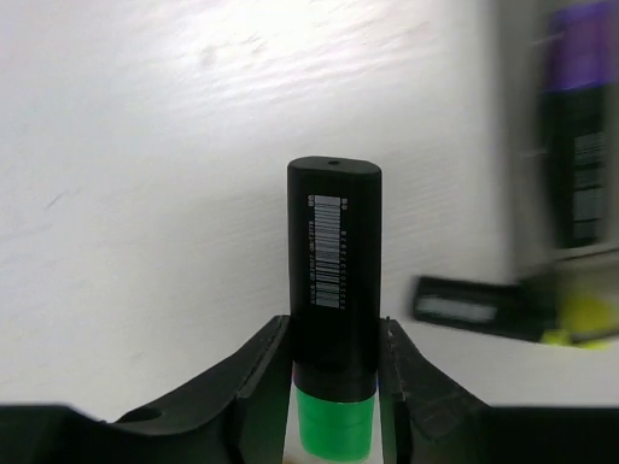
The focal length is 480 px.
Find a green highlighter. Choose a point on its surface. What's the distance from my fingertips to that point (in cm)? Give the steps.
Where the fingertips would meet: pixel (335, 329), depth: about 14.9 cm
Green highlighter: pixel (333, 193), depth: about 12.0 cm
Forward = object depth - fingertip depth = 12.0 - 14.9 = -2.9 cm
Right of the fingertips: about 0.0 cm
Down from the fingertips: about -3.8 cm
Straight-line distance = sqrt(forward^2 + right^2 + down^2) = sqrt((-2.9)^2 + 0.0^2 + (-3.8)^2) = 4.8 cm
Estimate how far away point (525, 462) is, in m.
0.031
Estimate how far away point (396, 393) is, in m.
0.087
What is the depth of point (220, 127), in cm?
20.9
